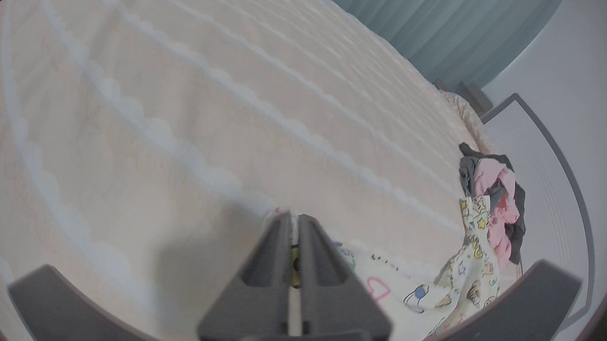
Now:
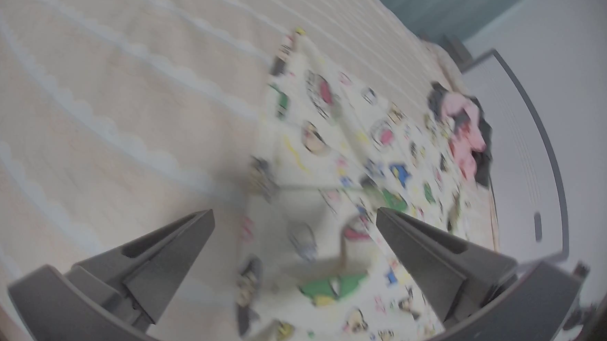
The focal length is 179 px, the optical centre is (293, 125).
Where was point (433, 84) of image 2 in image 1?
[461, 147]
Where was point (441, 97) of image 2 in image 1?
[475, 168]
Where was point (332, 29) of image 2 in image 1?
[337, 89]
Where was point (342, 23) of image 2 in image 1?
[352, 78]
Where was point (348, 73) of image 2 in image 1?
[358, 168]
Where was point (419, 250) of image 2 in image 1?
on the gripper
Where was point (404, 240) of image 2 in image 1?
on the gripper
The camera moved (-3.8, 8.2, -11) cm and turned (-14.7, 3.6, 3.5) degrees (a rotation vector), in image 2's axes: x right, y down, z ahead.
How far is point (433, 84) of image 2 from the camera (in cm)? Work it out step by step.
Same point in image 1: (461, 147)
Lens distortion: too large to triangulate
Depth ≈ 60.1 cm
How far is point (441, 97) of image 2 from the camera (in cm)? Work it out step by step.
Same point in image 1: (475, 168)
Lens distortion: too large to triangulate
Depth ≈ 48.6 cm
